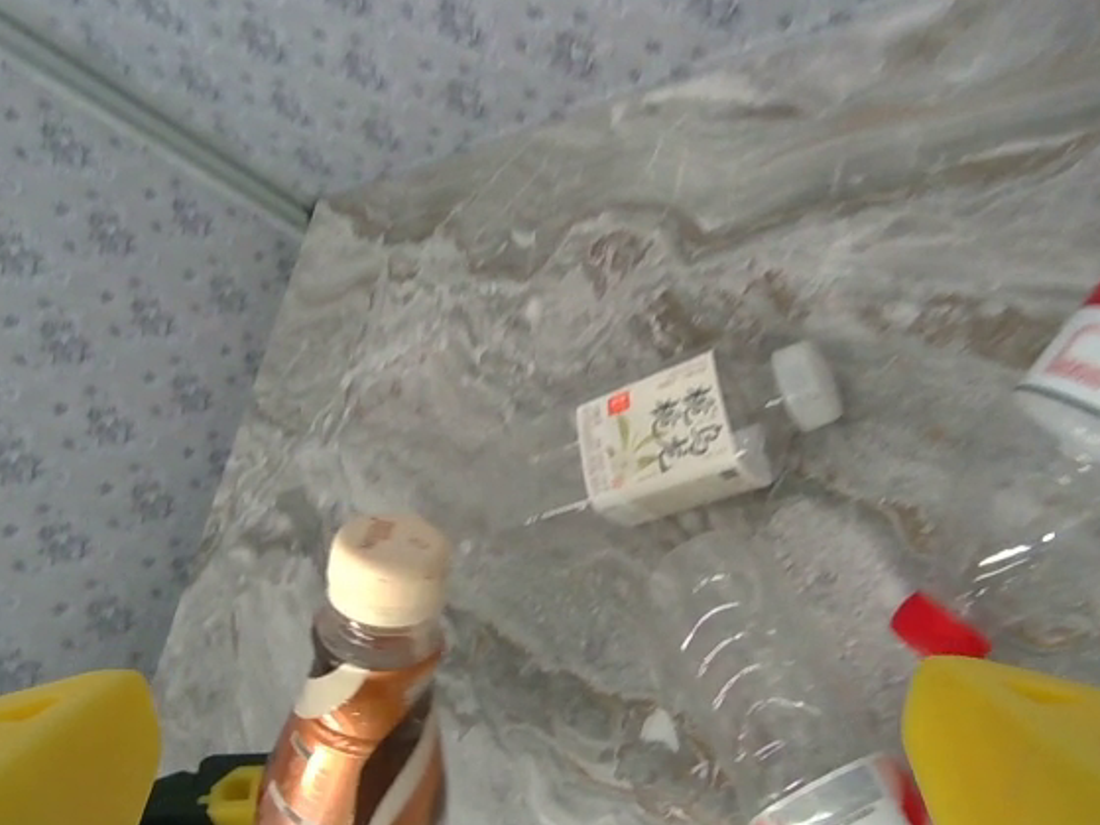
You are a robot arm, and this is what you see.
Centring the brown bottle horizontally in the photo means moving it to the right.
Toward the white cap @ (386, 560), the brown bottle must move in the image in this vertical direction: up.
